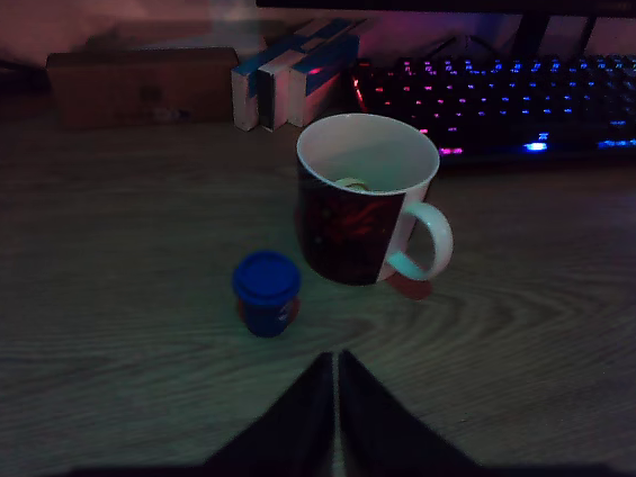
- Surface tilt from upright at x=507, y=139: 58 degrees
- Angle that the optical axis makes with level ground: 43 degrees
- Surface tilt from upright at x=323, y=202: 3 degrees
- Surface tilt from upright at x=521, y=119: 83 degrees
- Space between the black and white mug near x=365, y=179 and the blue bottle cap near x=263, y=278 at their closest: 1.2 inches
